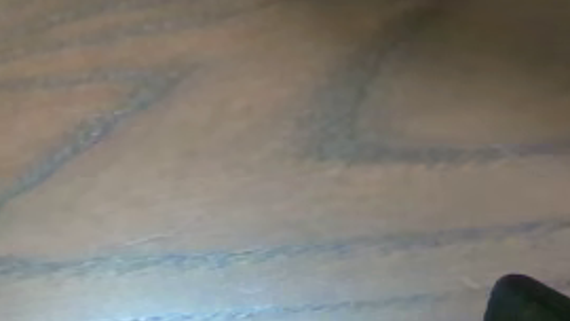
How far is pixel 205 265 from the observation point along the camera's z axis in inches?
9.07

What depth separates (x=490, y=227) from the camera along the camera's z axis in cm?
22.0

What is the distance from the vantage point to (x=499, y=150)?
220 millimetres

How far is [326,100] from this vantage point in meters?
0.23

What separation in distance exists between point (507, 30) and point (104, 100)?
0.427ft

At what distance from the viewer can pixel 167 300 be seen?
9.15 inches

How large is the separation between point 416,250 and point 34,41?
5.77 inches

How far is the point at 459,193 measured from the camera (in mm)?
221

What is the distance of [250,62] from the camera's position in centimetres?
22.7

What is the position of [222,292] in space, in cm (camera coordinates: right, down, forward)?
(-2.1, 4.3, 23.0)

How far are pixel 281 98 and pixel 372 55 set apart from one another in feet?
0.10

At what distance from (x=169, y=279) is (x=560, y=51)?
0.14 meters

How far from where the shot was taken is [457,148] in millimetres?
221

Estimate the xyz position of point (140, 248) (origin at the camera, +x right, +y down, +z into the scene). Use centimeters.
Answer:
(-4.9, 3.0, 23.3)

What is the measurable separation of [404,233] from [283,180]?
39 mm

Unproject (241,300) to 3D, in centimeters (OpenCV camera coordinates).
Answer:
(-1.5, 4.5, 23.0)

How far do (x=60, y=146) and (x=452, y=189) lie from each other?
130mm

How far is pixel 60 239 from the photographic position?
236mm
